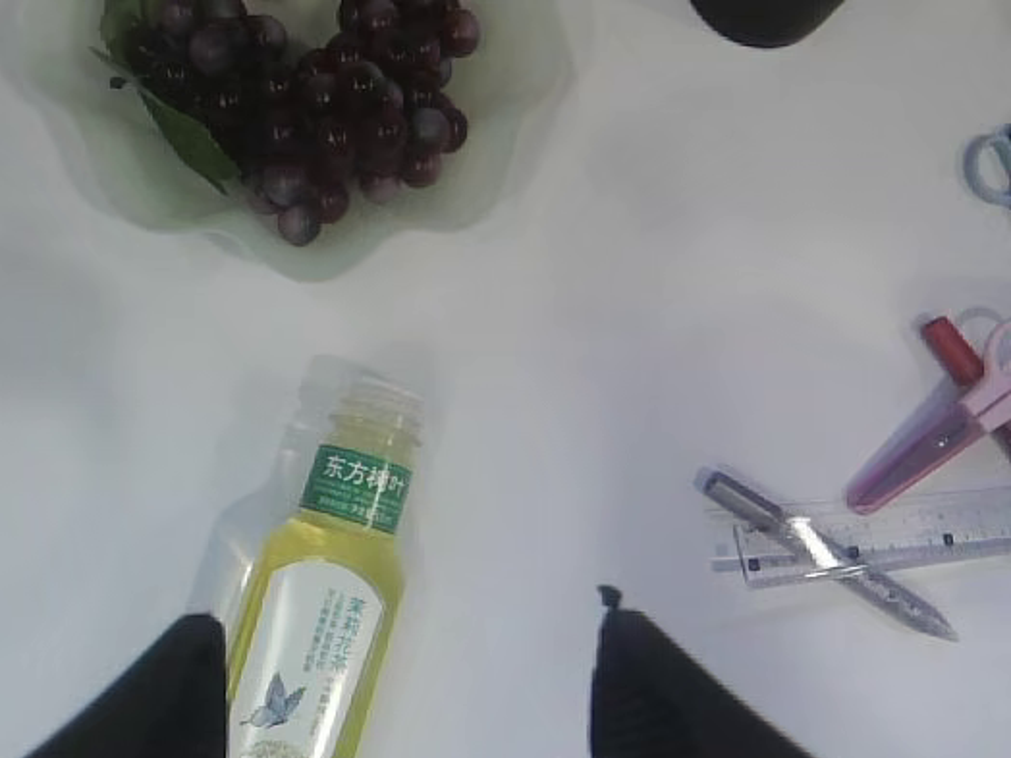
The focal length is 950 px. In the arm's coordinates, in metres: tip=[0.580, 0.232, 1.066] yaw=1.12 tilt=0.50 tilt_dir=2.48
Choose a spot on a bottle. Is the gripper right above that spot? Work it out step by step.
Bottle: at (315, 714)
Going straight down, the gripper lands at: (331, 589)
Offset right in the image ≈ -0.005 m
Offset up in the image ≈ -0.046 m
Image right, in the arm's axes = (cos(yaw), sin(yaw)) = (cos(1.12), sin(1.12)) = (0.436, 0.900)
Image up, in the arm's axes = (-sin(yaw), cos(yaw)) = (-0.900, 0.436)
Move = offset right · image right + offset up · image up = -0.005 · (0.436, 0.900) + (-0.046) · (-0.900, 0.436) = (0.039, -0.025) m
Goal = tip + move = (0.580, 0.232) + (0.039, -0.025) = (0.619, 0.207) m
Length of the move = √(0.039² + (-0.025)²) = 0.046 m
Lined up (within 0.02 m)? 0.046 ≥ 0.02, so no
